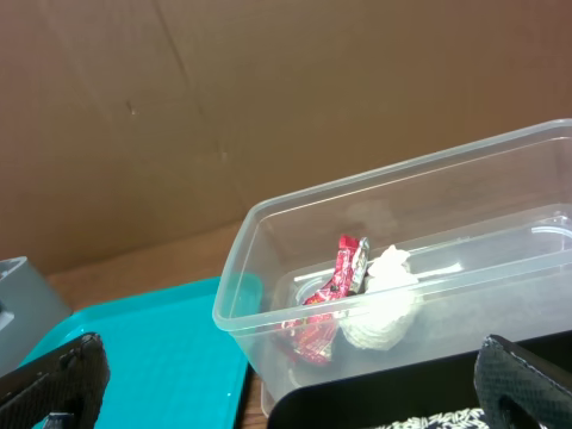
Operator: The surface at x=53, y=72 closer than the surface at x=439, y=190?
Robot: Nope
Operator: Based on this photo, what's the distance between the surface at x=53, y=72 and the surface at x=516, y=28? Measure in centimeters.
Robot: About 64.9 cm
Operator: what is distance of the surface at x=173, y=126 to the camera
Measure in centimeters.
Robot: About 59.0 cm
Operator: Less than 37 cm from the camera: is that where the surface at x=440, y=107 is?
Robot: Nope
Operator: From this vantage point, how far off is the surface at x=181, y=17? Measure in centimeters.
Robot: About 51.7 cm
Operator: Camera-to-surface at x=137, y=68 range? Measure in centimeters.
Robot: About 55.3 cm
